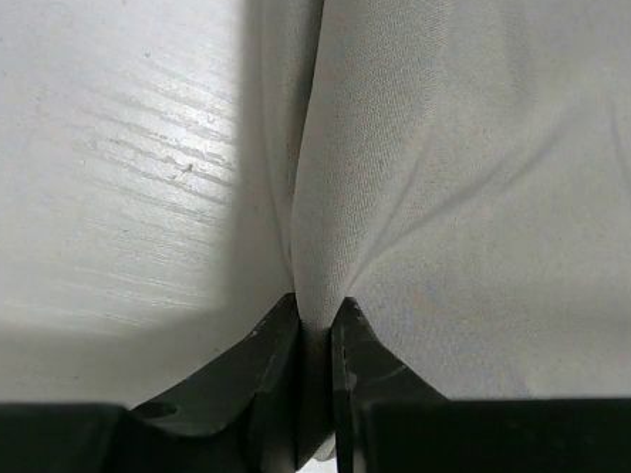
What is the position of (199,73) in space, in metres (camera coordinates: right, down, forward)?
(-0.028, -0.040, 0.140)

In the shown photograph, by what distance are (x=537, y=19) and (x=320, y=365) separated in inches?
5.66

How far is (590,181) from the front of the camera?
0.676 feet

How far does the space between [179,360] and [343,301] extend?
43mm

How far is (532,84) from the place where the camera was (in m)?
0.188

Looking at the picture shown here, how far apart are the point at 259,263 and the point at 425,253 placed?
53 mm

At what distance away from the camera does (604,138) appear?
0.209 m

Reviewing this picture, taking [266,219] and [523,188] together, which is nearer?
[266,219]

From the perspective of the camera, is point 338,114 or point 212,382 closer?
point 212,382

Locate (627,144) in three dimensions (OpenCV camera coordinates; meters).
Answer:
(0.125, -0.037, 0.215)

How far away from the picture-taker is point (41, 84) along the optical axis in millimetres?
124

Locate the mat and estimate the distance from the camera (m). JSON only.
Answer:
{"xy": [516, 183], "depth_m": 0.188}

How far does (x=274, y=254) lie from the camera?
151 mm

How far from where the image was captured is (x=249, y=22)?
145 millimetres

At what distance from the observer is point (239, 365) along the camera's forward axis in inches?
3.72

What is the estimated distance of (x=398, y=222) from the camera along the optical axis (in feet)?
0.543

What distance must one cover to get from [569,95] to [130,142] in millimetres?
152
